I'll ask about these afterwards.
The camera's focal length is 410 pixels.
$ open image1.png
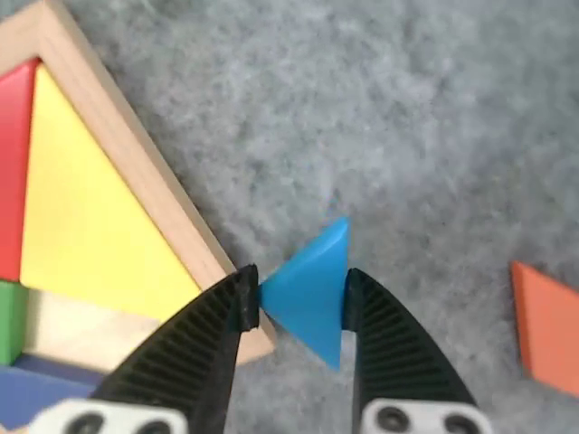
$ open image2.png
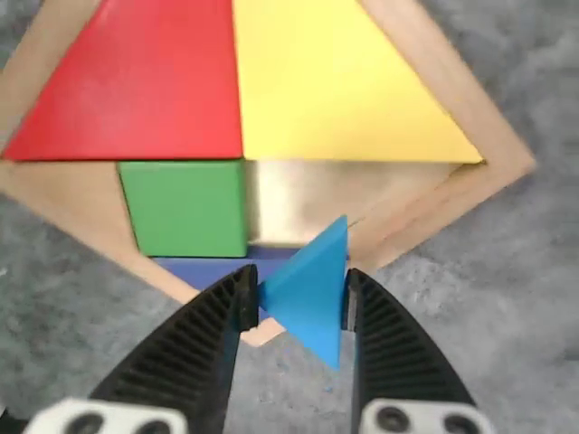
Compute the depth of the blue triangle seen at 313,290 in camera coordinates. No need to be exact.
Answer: Roughly 12 centimetres.
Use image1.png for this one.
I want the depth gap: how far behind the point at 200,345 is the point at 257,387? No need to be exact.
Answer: About 7 centimetres further away.
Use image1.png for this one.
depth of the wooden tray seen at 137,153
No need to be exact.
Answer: It's 11 centimetres away.
